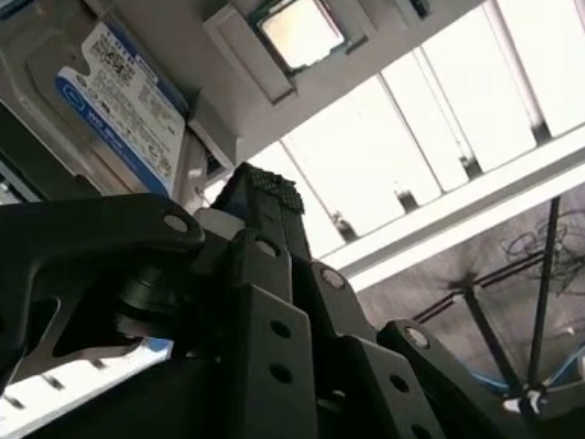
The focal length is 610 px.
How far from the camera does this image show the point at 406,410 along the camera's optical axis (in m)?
0.089

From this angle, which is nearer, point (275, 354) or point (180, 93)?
point (275, 354)

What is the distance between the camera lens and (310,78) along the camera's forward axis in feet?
1.028

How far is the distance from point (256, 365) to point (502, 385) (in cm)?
130.5

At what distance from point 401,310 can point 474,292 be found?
17.2 centimetres

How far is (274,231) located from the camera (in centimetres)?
13.8

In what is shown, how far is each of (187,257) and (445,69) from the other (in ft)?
0.842

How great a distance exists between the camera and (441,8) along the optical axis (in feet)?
0.994

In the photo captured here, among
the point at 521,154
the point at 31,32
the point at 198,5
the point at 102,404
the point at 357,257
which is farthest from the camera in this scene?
the point at 357,257

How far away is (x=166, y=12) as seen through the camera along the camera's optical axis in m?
0.291

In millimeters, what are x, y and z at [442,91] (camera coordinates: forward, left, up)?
(336, -79, 68)

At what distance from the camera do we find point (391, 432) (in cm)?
8.3

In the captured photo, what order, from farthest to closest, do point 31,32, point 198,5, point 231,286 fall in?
point 198,5 → point 31,32 → point 231,286

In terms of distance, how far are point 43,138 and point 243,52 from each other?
151 mm

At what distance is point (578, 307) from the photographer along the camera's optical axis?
151.7 centimetres

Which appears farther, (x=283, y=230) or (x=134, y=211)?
(x=283, y=230)

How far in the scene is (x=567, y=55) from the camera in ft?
1.084

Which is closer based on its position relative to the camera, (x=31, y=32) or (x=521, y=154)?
(x=31, y=32)

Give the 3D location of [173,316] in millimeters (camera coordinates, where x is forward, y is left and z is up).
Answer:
(109, 22, -18)

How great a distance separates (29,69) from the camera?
0.180 m

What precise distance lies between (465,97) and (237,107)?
12.3cm

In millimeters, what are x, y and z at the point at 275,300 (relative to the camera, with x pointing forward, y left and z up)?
(101, 3, -13)

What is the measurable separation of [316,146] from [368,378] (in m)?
0.260
